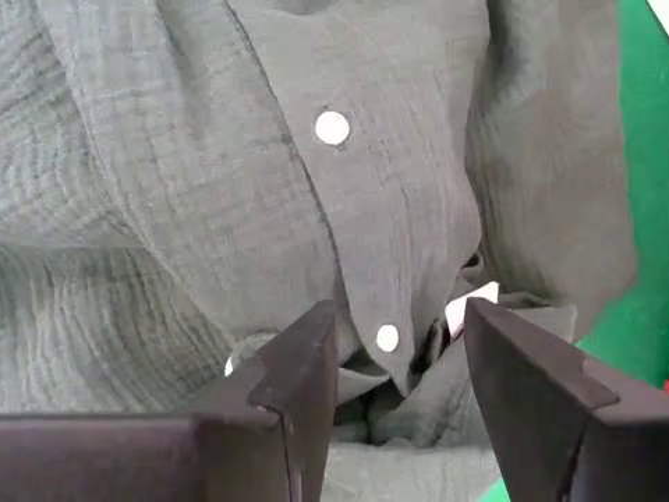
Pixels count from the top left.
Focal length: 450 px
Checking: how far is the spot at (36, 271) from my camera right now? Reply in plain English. Estimated at 189 mm.
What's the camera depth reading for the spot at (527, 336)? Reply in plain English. That's 82 mm.
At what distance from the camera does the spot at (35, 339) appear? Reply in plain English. The depth is 186 mm.
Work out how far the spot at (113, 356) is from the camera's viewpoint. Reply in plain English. Maybe 186 mm.
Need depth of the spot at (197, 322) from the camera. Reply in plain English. Roughly 193 mm.
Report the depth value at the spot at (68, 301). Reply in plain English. It's about 188 mm away.
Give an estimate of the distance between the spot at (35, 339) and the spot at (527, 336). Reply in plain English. 188 mm or so.
